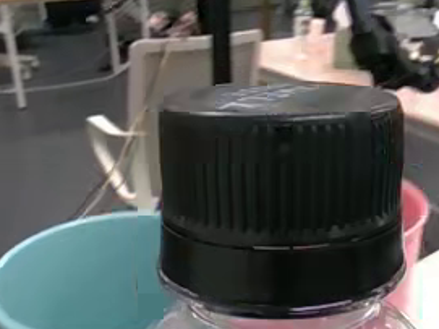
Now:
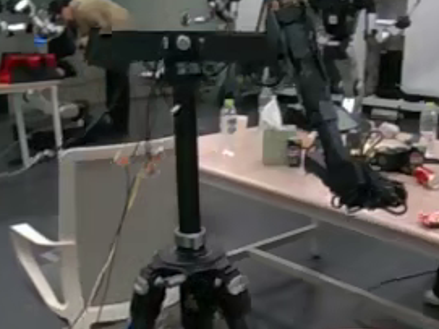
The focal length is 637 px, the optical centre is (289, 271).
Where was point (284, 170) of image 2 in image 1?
[352, 73]
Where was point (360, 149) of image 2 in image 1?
[434, 56]
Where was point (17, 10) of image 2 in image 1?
out of view
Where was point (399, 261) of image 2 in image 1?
out of view
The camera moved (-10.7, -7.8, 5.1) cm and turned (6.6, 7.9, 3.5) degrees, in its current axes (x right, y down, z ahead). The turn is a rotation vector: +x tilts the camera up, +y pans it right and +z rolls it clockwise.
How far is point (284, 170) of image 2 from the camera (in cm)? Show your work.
Match in image 1: (352, 73)
Lens distortion: small
Corrected for the turn = (352, 73) rotated by (-6.6, -7.9, -3.5) degrees = (254, 151)
Shift in x = 254 − 284 = -30 px
Pixels from centre = 254 − 289 = -35 px
Depth = (focal length × move right − pixels from centre × move ahead) ÷ shift = (637 × (-10.7) − (-35) × 5.1) ÷ (-30) = (-6815.9 − (-178.5)) ÷ (-30) = -6637.4 ÷ (-30) = 221.2 cm
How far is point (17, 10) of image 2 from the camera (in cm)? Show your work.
Match in image 1: out of view, so can't triangulate
Depth by eye ≈ 518.3 cm
